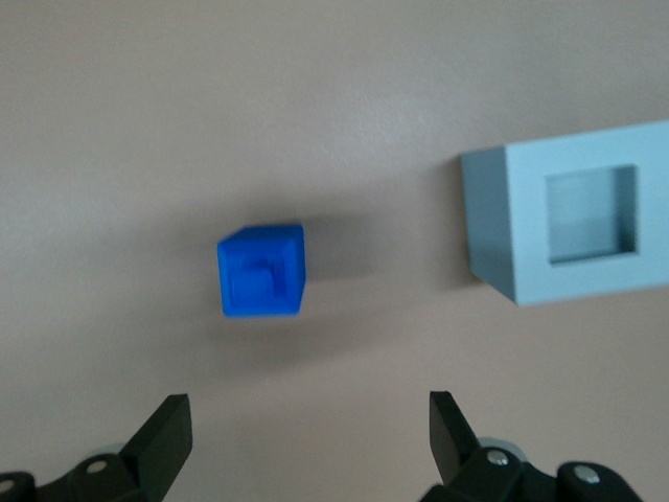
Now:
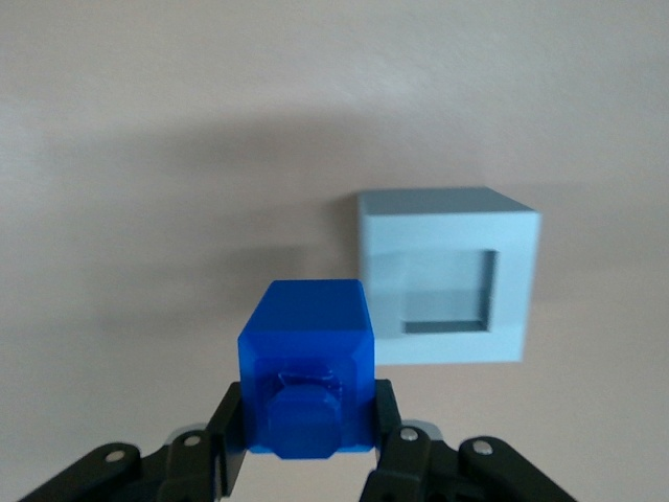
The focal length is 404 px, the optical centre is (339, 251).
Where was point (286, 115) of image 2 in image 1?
[383, 86]
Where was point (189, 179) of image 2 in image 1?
[291, 159]
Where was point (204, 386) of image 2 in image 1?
[312, 383]
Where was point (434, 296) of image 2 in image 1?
[574, 226]
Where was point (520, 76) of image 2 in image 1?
[602, 23]
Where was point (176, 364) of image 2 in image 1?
[281, 361]
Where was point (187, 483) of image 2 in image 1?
on the gripper
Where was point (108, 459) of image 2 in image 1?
on the gripper
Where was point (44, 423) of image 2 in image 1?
hidden
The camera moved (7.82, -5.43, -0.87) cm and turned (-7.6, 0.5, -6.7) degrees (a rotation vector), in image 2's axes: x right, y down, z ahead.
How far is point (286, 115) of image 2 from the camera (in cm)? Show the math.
Same point in image 1: (383, 86)
Lens distortion: small
With the camera's turn undone = (383, 86) rotated by (7.6, -0.5, 6.7) degrees = (406, 27)
Parallax in x = 406 - 286 = 120 px
Pixels from centre = 406 - 339 = 67 px
Depth = (focal length * move right - pixels from centre * move ahead) / parallax = (404 * 7.82 - 67 * (-0.87)) / 120 = (3159.28 - (-58.29)) / 120 = 3217.57 / 120 = 26.8 cm
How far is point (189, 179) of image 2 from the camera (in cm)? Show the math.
Same point in image 1: (291, 159)
Lens distortion: small
With the camera's turn undone = (291, 159) rotated by (7.6, -0.5, 6.7) degrees = (300, 95)
Parallax in x = 300 - 189 = 111 px
Pixels from centre = 300 - 339 = -39 px
Depth = (focal length * move right - pixels from centre * move ahead) / parallax = (404 * 7.82 - (-39) * (-0.87)) / 111 = (3159.28 - 33.93) / 111 = 3125.35 / 111 = 28.2 cm
